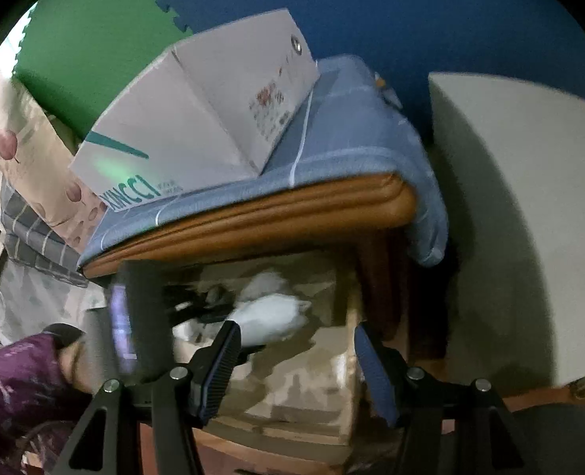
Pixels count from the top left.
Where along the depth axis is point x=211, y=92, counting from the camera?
I'd estimate 0.128 m.
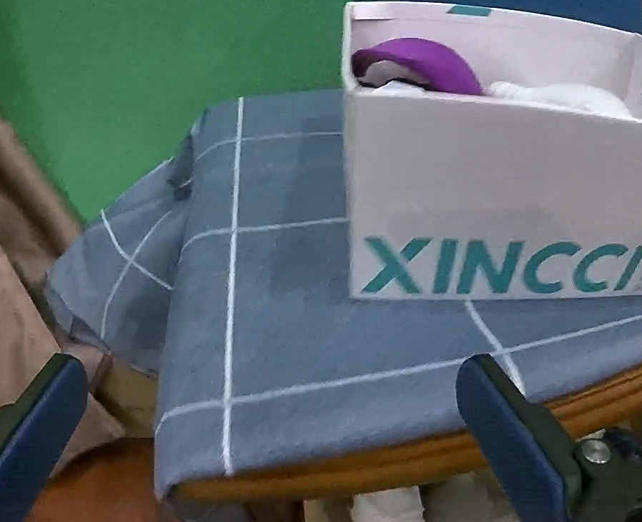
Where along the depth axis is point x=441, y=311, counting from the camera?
I'd estimate 0.225 m.
